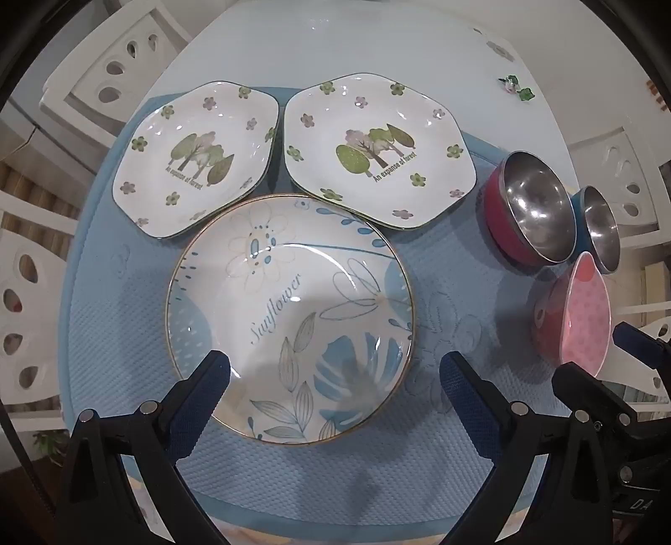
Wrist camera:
Question: What's the camera-distance offset of the surface at <185, 326> beyond the surface at <141, 438>?
Answer: About 0.138 m

Question: Compare the depth of the surface at <534, 364> and the surface at <251, 417>. Which is farther?
Answer: The surface at <534, 364>

Question: Find the distance between the surface at <155, 208> and the camera.
Answer: About 0.203 m

Question: Check whether the distance from the camera to the surface at <303, 355> is below 0.3 m. Return a boolean.
Answer: True

Question: How distant is the surface at <185, 326> from the surface at <534, 364>?
Answer: About 0.352 m

Question: What is the direct line distance between the surface at <333, 364> and the surface at <141, 438>?
Answer: About 0.164 m

Question: I'm checking: the surface at <333, 364> further than 0.1 m from the camera? Return a boolean.
Answer: True

